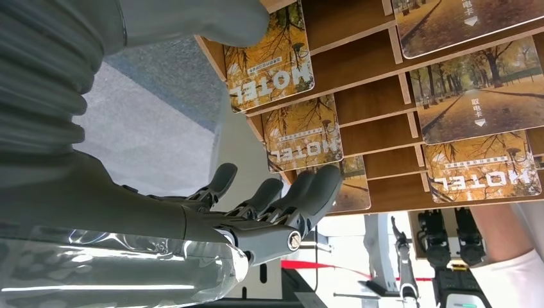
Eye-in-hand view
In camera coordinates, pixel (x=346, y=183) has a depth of 155 millimeters.
